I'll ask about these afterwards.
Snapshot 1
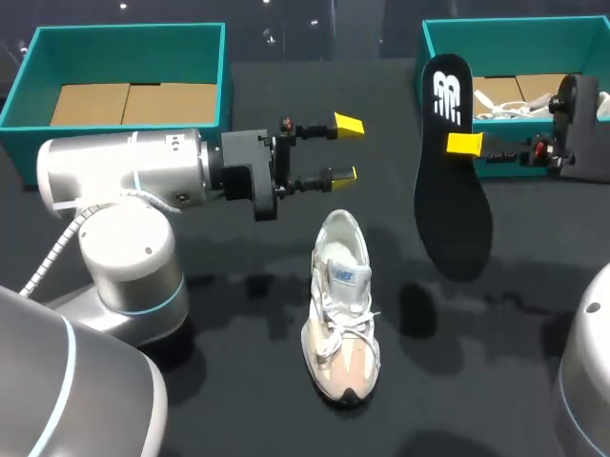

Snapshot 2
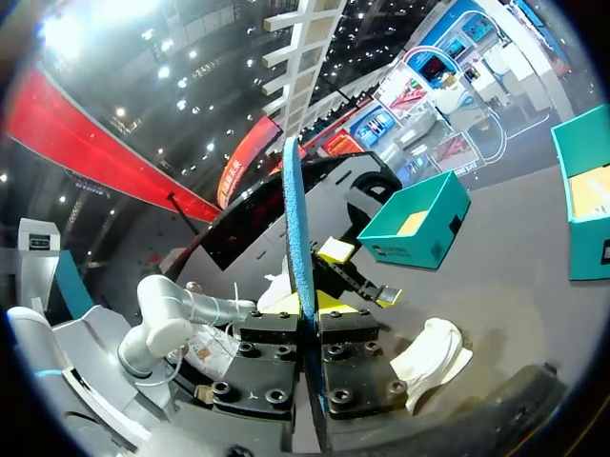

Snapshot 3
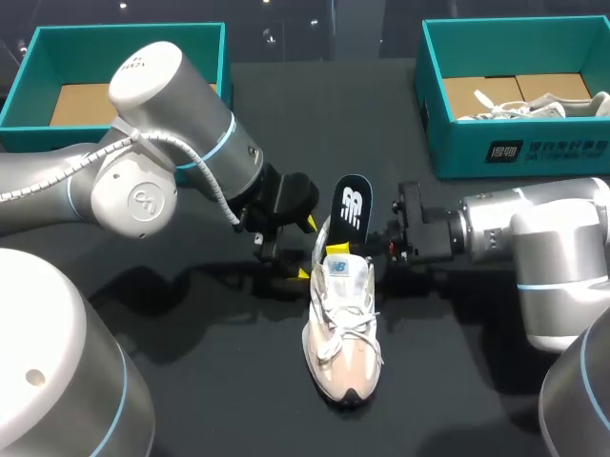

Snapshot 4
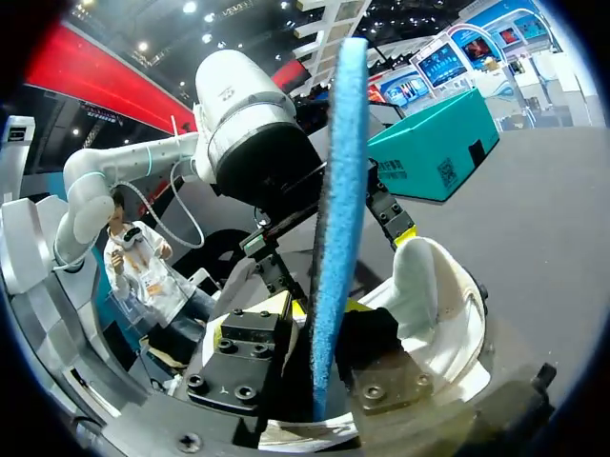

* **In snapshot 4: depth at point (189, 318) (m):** 1.0
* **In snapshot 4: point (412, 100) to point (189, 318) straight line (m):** 7.8
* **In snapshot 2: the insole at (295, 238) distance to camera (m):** 0.1
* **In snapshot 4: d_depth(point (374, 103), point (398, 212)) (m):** 2.3
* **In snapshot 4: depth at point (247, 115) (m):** 0.1
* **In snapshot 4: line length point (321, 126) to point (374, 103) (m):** 0.9
